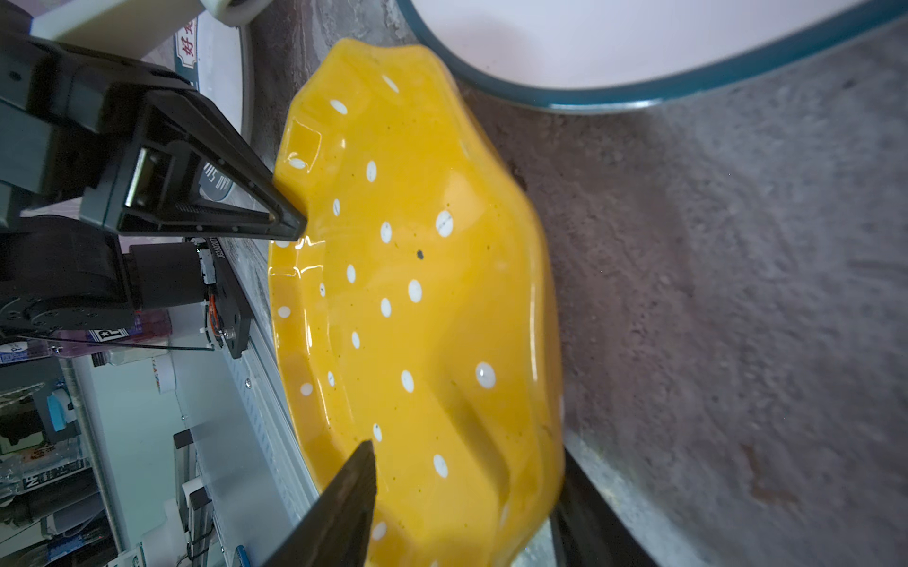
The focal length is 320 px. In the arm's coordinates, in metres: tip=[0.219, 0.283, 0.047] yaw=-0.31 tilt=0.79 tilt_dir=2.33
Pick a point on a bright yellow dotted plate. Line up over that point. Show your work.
Bright yellow dotted plate: pixel (414, 315)
Spot straight below the gripper: (487, 431)
Error right in the picture ~ -0.038 m
Error up in the picture ~ 0.031 m
Picture right, in the arm's axes = (cos(yaw), sin(yaw)) = (cos(-0.31), sin(-0.31)) = (0.952, -0.305)
Picture up, in the arm's axes = (-sin(yaw), cos(yaw)) = (0.305, 0.952)
Move = error right * picture right + error up * picture up = -0.038 * (0.952, -0.305) + 0.031 * (0.305, 0.952) = (-0.027, 0.041) m
Target = tip + move = (0.219, 0.283) + (-0.027, 0.041) = (0.192, 0.324) m
Length of the move = sqrt((-0.027)**2 + 0.041**2) = 0.049 m
Already lined up (within 0.02 m)? 0.049 >= 0.02, so no
